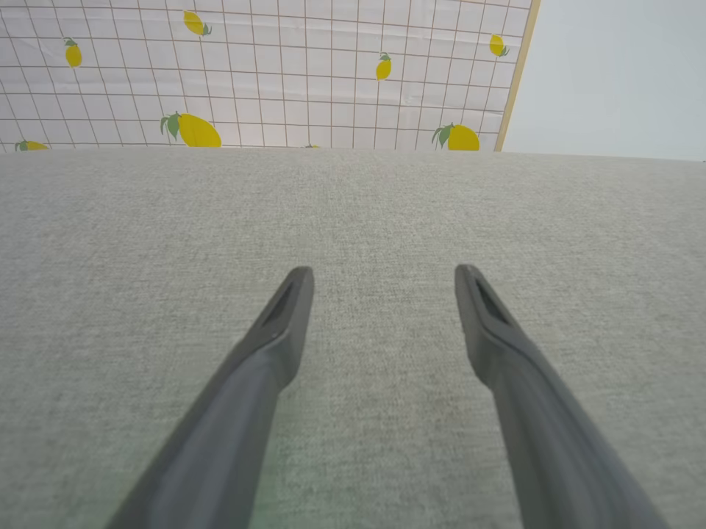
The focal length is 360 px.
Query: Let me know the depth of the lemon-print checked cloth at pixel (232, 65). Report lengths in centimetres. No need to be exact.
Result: 69 centimetres
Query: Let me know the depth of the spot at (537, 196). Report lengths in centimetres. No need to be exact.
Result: 22 centimetres
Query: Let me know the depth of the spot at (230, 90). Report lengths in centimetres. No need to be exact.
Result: 72 centimetres
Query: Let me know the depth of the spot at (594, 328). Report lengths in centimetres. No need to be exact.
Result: 13 centimetres
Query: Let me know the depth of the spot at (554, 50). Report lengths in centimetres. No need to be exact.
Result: 74 centimetres
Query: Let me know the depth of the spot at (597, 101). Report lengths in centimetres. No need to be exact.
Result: 95 centimetres
